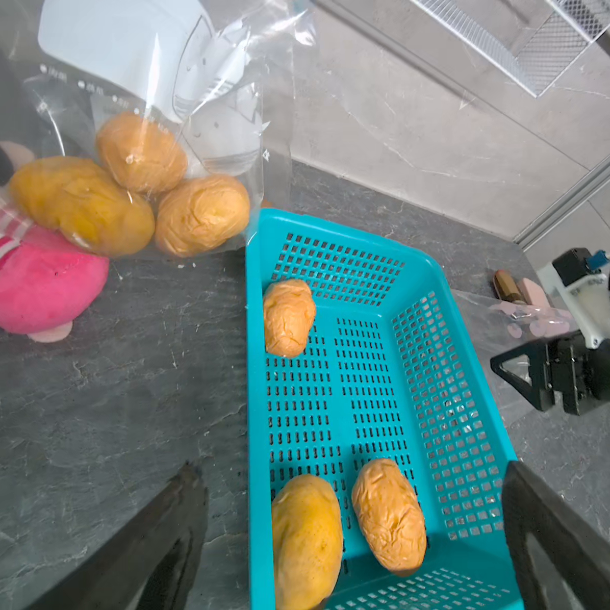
In this wrist-cam shot, is the plush doll at (x=7, y=271) on the left or the right side of the fingers?
Left
How far is the teal basket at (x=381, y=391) from the end effector fingertips, in centimeters?
34.0 centimeters
Quick check: fingertips to the plush doll at (x=7, y=271), along the approach axis, how far, in centimeters?
16.1 centimeters
